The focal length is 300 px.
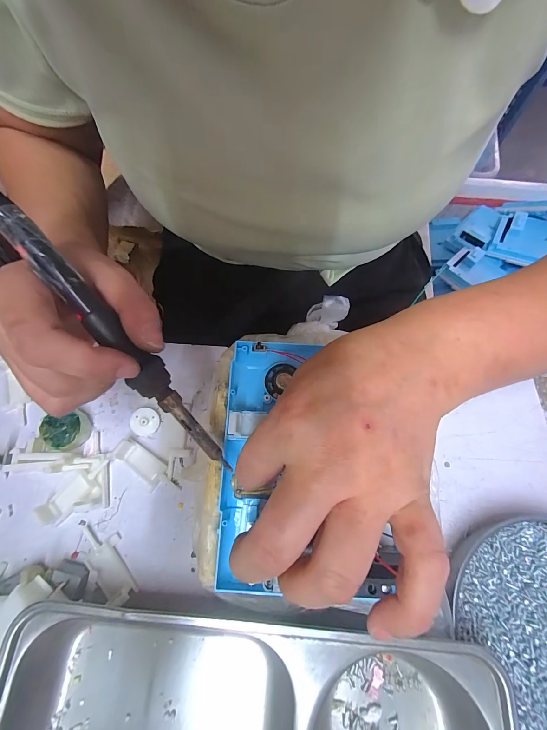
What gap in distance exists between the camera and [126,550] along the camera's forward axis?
0.724 feet

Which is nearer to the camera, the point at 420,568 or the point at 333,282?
the point at 420,568

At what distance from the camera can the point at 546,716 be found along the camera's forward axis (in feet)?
0.598

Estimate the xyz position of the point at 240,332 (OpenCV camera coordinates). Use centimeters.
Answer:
(-3.7, -3.7, 33.4)

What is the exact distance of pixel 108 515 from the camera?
0.751 feet

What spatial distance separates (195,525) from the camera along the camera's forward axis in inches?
8.01

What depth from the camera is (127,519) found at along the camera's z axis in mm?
228

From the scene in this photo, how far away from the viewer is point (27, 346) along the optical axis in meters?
0.129

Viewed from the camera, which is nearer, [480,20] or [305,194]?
[480,20]

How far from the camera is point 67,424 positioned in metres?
0.237

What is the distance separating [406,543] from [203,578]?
5.24 inches

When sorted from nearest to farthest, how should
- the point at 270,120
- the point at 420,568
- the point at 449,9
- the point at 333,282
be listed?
the point at 420,568 < the point at 449,9 < the point at 270,120 < the point at 333,282

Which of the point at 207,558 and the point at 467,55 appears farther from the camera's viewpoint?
the point at 207,558

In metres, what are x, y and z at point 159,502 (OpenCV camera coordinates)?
(-0.088, 0.106, 0.233)

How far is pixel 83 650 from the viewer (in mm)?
196

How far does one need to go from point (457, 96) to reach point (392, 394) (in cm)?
15.7

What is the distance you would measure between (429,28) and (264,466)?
8.26 inches

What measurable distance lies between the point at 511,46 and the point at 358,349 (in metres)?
0.156

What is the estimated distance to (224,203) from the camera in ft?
0.694

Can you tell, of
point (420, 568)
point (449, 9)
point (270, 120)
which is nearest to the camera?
point (420, 568)

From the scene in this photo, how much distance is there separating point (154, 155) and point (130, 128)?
0.018 m

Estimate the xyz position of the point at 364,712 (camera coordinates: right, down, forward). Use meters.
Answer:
(0.056, 0.215, 0.188)

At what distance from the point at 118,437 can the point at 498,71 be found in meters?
0.330
